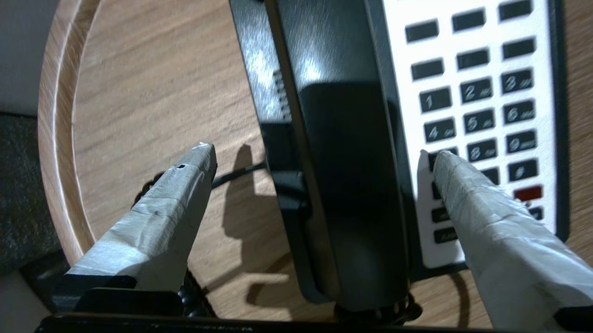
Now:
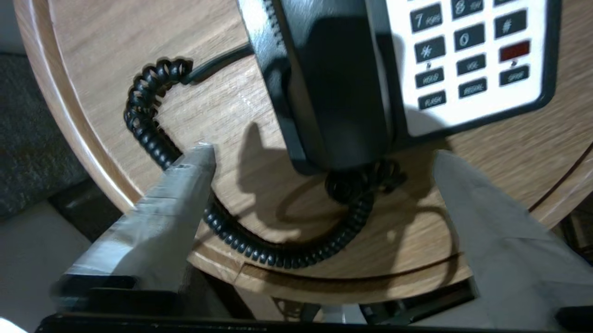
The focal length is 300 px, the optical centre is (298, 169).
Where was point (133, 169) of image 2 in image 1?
hidden
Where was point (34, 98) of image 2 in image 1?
[31, 160]
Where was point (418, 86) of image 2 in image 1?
[434, 220]
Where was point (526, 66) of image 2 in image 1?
[540, 209]
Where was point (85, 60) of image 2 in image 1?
[96, 160]
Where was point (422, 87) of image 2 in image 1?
[439, 222]
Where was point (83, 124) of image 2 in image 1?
[80, 222]
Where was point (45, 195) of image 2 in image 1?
[17, 265]
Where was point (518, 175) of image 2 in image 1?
hidden
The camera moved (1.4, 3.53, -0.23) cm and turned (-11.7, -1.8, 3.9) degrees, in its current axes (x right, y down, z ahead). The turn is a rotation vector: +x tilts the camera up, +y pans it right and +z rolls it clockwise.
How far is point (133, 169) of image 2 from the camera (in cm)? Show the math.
Same point in image 1: hidden, so can't triangulate
Depth ≈ 21.7 cm
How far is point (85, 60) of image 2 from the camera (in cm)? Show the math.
Same point in image 1: (96, 160)
Lens distortion: small
With the camera's turn undone = (96, 160) rotated by (11.7, 1.8, -3.9) degrees = (103, 112)
Shift in y = 112 - 60 = 52 px
Pixels from centre = 112 - 169 = -57 px
Depth = (focal length * move down - pixels from centre * move ahead) / shift = (300 * 3.53 - (-57) * (-0.23)) / 52 = (1059 - 13.11) / 52 = 1045.89 / 52 = 20.1 cm
